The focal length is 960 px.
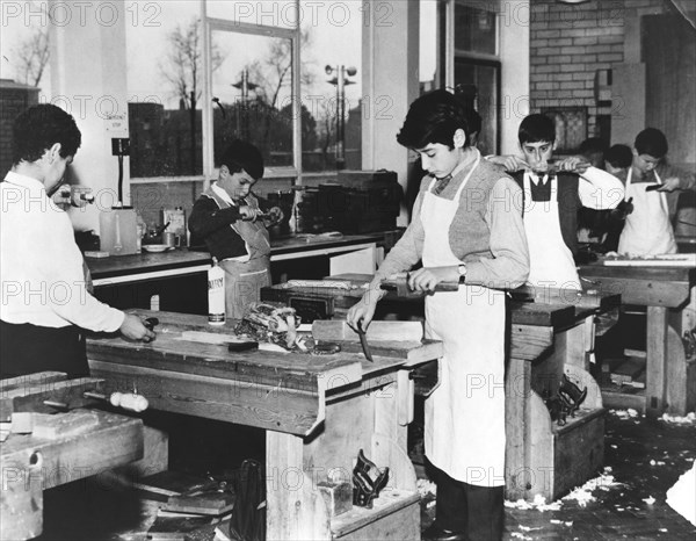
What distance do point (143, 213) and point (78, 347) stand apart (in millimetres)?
3909

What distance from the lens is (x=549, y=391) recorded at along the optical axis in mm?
5297

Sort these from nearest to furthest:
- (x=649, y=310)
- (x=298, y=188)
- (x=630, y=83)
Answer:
(x=649, y=310), (x=298, y=188), (x=630, y=83)

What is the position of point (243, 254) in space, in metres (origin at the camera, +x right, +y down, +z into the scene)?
(-0.64, -0.10, 5.90)

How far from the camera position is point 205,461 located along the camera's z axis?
5500 mm

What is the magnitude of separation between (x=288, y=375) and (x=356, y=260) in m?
5.17

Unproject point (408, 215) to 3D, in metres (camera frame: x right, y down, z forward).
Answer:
(0.63, -0.57, 9.93)

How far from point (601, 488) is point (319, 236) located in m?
3.84

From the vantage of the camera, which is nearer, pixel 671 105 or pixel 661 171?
pixel 661 171

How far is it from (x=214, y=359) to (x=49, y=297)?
0.65 m

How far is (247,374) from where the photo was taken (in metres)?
3.55

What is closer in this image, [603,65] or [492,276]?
[492,276]

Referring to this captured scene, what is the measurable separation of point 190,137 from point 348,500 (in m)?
5.06

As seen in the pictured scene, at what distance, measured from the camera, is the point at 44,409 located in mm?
3184

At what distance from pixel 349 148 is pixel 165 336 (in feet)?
20.2

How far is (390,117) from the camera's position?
9.76 metres

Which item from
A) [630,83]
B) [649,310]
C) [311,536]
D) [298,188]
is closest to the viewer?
[311,536]

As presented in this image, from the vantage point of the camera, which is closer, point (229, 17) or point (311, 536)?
point (311, 536)

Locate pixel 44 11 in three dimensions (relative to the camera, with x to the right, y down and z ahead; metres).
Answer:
(-2.15, -1.84, 6.82)

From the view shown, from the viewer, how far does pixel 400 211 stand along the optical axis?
32.2ft

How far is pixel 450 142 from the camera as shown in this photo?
392 cm

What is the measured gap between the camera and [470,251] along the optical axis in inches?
158

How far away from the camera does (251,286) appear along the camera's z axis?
19.4ft
